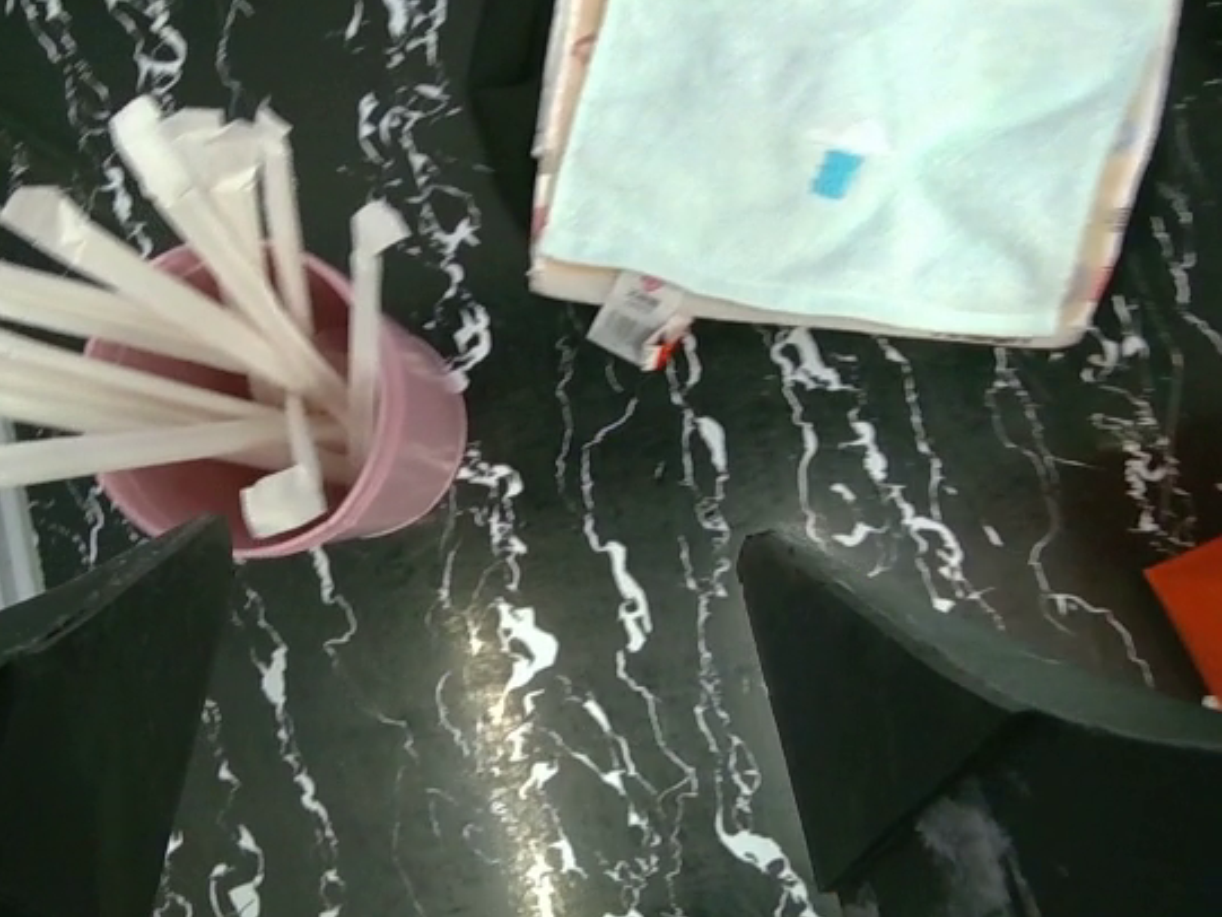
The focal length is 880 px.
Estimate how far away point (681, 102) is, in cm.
39.5
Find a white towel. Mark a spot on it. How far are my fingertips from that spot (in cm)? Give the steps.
Where the fingertips would meet: pixel (491, 547), depth ~ 14.9 cm
White towel: pixel (857, 91), depth ~ 38.3 cm
Forward = object depth - fingertip depth = 38.3 - 14.9 = 23.4 cm
Right of the fingertips ~ 15.7 cm
Down from the fingertips ~ -16.9 cm
Distance = sqrt(forward**2 + right**2 + down**2) = sqrt(23.4**2 + 15.7**2 + (-16.9)**2) = 32.9 cm
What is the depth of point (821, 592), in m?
0.116
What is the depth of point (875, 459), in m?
0.410
